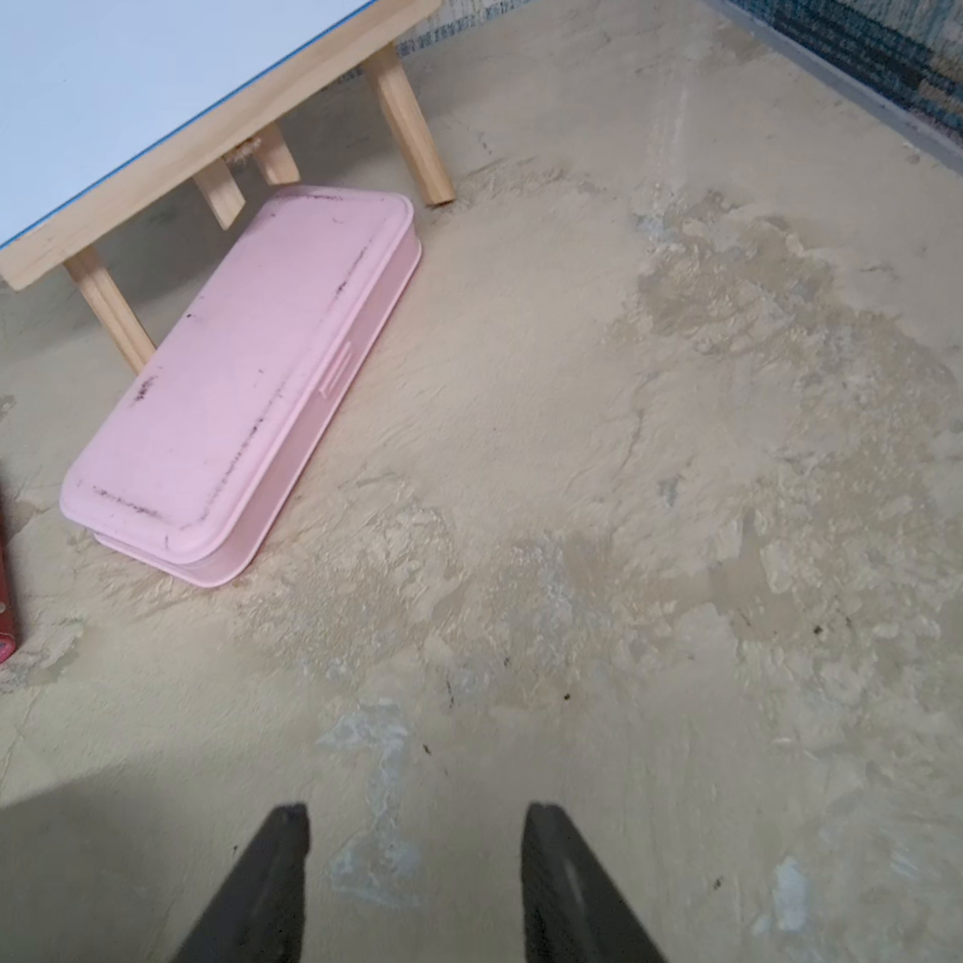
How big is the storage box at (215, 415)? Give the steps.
True span ≈ 19.8 cm
Edges: (136, 558), (343, 189)
Apparent span = √((343 - 136)² + (558 - 189)²) = 423 px
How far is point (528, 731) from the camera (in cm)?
18.7
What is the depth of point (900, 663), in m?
0.173
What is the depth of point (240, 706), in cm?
21.4
